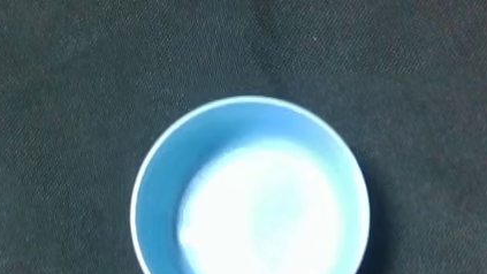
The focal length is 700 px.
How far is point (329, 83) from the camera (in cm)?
39.2
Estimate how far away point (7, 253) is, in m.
0.40
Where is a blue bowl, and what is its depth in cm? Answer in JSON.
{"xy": [249, 202], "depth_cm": 38.3}
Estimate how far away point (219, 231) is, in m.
0.38
